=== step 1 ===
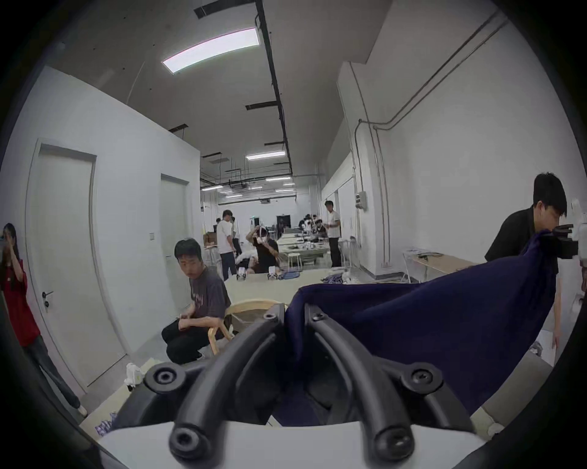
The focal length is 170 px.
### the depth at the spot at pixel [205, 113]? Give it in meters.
4.25 m

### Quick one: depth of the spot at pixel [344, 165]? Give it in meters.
4.73 m

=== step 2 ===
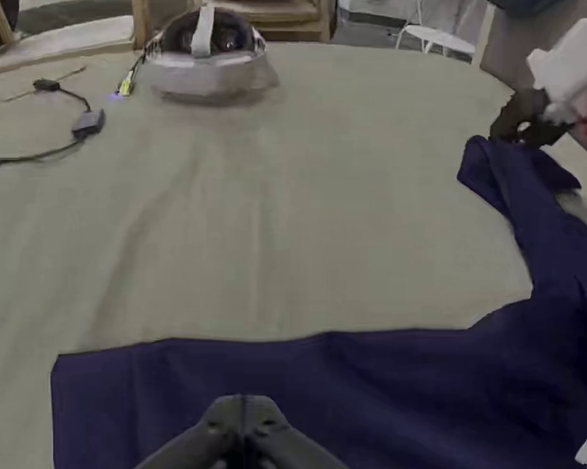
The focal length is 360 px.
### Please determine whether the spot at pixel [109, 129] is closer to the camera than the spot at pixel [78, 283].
No

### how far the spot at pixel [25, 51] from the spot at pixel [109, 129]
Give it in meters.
0.80 m

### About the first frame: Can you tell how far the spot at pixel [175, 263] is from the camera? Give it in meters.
2.41 m

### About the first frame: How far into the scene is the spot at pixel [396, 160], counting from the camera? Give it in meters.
2.98 m

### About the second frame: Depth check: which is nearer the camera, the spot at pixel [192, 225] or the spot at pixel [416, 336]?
The spot at pixel [416, 336]

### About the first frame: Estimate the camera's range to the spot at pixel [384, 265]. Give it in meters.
3.29 m

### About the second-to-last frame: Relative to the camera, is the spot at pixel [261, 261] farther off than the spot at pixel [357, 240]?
No

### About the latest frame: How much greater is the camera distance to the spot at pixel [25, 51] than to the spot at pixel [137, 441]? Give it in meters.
0.65 m

